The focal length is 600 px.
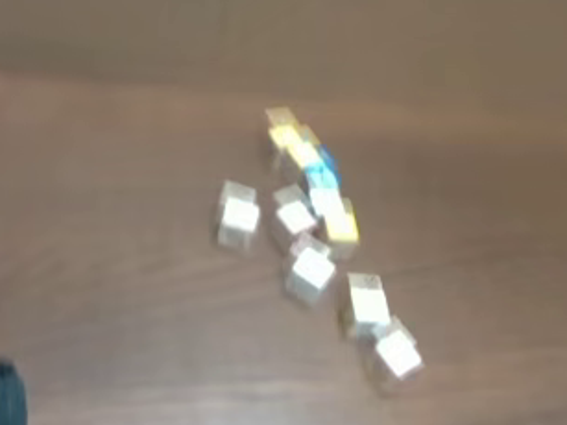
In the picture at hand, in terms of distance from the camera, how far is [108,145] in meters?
0.596

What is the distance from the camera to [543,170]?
29.82 inches

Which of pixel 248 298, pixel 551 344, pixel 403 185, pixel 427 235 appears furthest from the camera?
pixel 403 185

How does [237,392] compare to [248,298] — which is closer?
[237,392]

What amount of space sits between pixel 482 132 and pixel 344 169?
0.239 metres

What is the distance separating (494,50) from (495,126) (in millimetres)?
104

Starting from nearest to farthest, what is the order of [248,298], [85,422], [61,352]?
[85,422]
[61,352]
[248,298]

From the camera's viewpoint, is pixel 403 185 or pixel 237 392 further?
pixel 403 185

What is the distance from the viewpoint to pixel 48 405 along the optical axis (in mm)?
425

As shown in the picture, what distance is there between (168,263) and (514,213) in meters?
0.402

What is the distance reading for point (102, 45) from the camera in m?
0.648

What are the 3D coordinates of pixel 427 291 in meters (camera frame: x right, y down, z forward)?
(0.140, 0.075, 0.575)

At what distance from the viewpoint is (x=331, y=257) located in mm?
570

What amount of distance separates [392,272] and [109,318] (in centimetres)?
26.1

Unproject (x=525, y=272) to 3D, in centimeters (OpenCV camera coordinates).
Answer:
(25.7, 6.4, 62.2)

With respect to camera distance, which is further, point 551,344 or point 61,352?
point 551,344

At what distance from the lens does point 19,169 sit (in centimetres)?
55.1

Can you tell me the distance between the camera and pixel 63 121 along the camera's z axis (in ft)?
1.976

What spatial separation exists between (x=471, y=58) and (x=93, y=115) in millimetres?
471

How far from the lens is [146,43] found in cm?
65.6

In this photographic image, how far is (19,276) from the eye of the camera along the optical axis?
0.483m

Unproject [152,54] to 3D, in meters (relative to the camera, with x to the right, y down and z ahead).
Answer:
(-0.144, -0.175, 0.669)

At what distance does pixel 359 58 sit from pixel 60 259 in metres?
0.422
